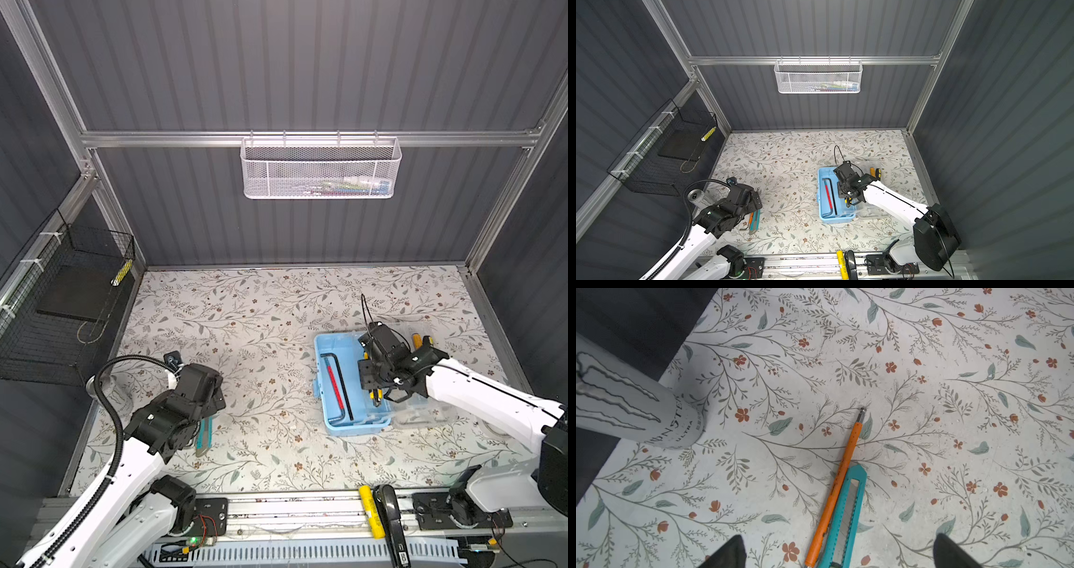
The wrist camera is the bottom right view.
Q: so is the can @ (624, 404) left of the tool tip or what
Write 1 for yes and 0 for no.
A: 1
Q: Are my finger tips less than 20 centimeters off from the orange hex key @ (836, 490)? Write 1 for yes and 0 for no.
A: 1
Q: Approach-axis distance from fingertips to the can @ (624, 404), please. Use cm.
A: 8.3 centimeters.
